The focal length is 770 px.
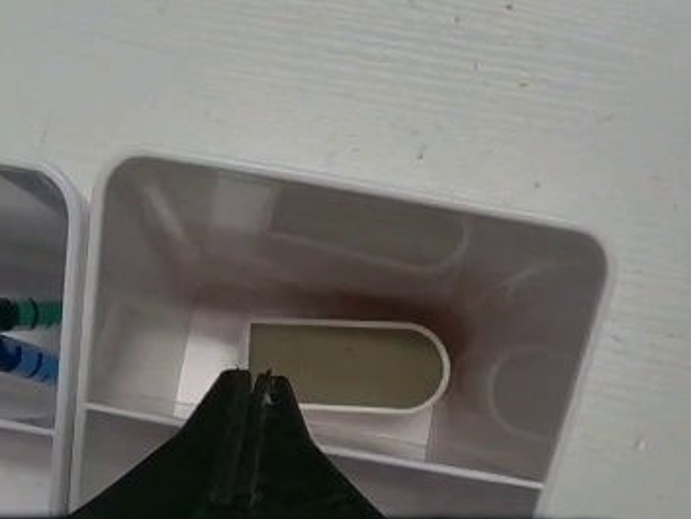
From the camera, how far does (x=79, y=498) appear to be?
0.15 m

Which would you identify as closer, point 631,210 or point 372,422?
point 372,422

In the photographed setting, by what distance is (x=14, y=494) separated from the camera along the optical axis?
24.8 centimetres

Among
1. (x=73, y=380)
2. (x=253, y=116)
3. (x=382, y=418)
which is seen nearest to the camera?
(x=73, y=380)

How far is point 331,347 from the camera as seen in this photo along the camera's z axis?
0.23 metres

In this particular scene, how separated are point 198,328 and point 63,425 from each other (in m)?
0.12

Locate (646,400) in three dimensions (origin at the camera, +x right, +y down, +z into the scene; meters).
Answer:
(0.104, 0.049, 0.273)

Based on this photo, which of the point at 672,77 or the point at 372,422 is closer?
the point at 372,422

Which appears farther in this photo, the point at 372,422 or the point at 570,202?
the point at 570,202

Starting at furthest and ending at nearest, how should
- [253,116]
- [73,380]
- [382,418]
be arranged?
[253,116], [382,418], [73,380]

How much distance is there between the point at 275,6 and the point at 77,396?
0.19 meters

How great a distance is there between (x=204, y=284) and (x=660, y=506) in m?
0.17

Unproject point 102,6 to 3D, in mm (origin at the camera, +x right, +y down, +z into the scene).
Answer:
(-91, -94, 284)

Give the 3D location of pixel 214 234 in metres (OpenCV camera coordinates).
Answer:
(-0.033, -0.006, 0.191)

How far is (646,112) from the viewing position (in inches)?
11.53

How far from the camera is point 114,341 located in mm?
165

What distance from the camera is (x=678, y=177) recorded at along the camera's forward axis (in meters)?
0.29

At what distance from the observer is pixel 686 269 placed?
28.3 cm

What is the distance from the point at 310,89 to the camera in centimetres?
28.5

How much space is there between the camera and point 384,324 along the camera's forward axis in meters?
0.22

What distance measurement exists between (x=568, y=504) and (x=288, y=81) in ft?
0.59

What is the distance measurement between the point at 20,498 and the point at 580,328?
0.19m

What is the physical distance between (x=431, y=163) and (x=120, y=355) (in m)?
0.15
